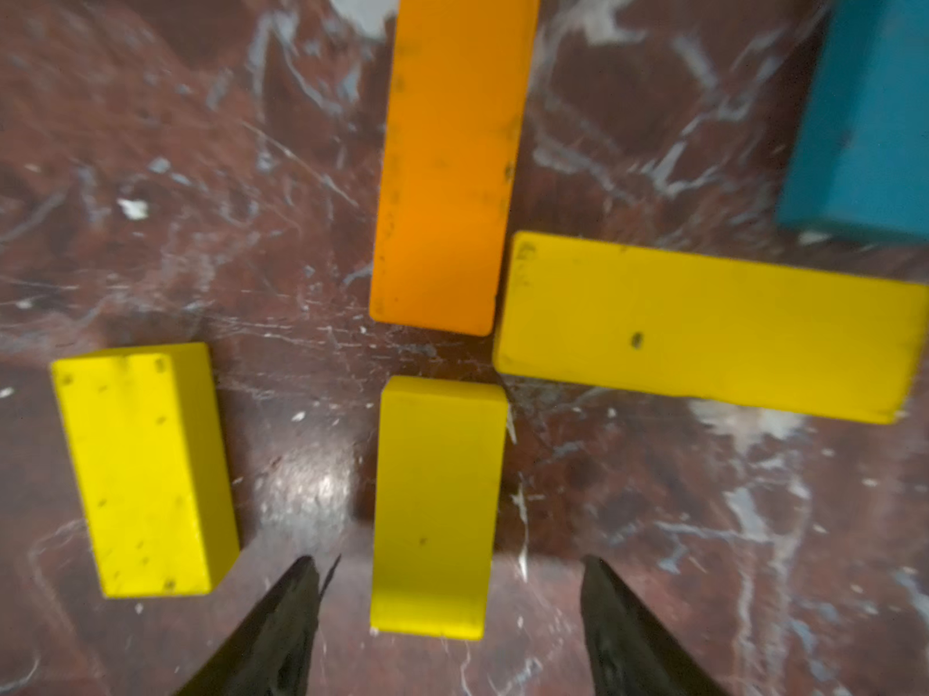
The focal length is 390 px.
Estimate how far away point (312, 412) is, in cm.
10.9
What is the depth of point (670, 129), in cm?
9.4
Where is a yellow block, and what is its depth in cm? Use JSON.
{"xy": [623, 317], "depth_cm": 8.7}
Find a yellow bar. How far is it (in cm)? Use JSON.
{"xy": [442, 436], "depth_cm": 9.3}
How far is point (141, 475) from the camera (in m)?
0.098
